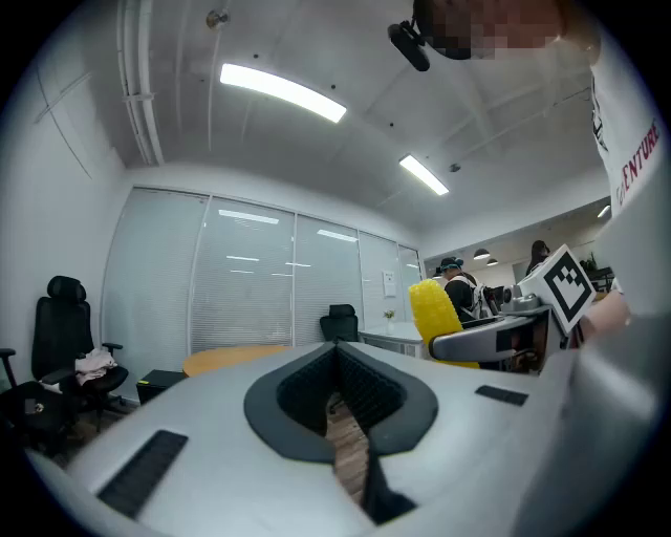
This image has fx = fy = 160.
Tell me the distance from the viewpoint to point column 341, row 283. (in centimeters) 226
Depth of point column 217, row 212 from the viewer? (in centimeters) 157
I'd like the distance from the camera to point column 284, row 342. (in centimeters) 166
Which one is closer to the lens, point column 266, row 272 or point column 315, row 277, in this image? point column 266, row 272
